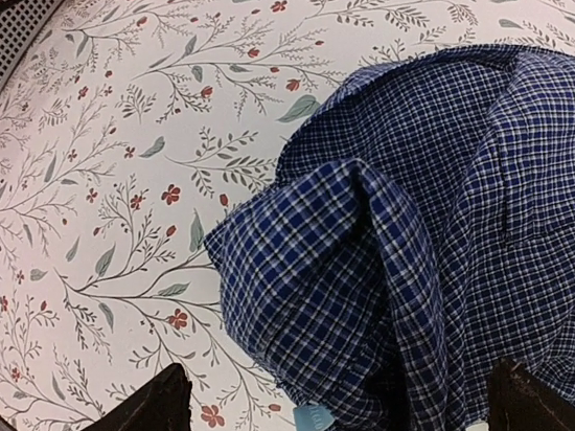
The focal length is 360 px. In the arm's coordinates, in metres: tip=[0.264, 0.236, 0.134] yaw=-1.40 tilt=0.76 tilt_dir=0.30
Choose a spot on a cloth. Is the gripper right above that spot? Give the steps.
Cloth: at (461, 214)
Spot straight below the gripper: (345, 375)
Gap right in the image ~ 0.051 m
Gap up in the image ~ 0.062 m
Image right, in the arm's axes = (cos(yaw), sin(yaw)) = (cos(-1.40), sin(-1.40)) = (0.170, -0.985)
Image up, in the arm's axes = (-sin(yaw), cos(yaw)) = (0.985, 0.170)
Move = gap right * image right + gap up * image up = 0.051 * (0.170, -0.985) + 0.062 * (0.985, 0.170) = (0.070, -0.040) m
Goal = tip + move = (0.264, 0.236) + (0.070, -0.040) = (0.334, 0.196) m
Distance to move = sqrt(0.070**2 + (-0.040)**2) = 0.081 m
Lined up (within 0.02 m)? 0.081 >= 0.02, so no
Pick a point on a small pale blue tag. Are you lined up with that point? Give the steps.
Small pale blue tag: at (315, 418)
Spot straight below the gripper: (345, 375)
Gap right in the image ~ -0.012 m
Gap up in the image ~ -0.018 m
Image right, in the arm's axes = (cos(yaw), sin(yaw)) = (cos(-1.40), sin(-1.40)) = (0.170, -0.985)
Image up, in the arm's axes = (-sin(yaw), cos(yaw)) = (0.985, 0.170)
Move = gap right * image right + gap up * image up = -0.012 * (0.170, -0.985) + (-0.018) * (0.985, 0.170) = (-0.020, 0.009) m
Goal = tip + move = (0.264, 0.236) + (-0.020, 0.009) = (0.244, 0.245) m
Distance to move = sqrt((-0.020)**2 + 0.009**2) = 0.022 m
Lined up (within 0.02 m)? 0.022 >= 0.02, so no
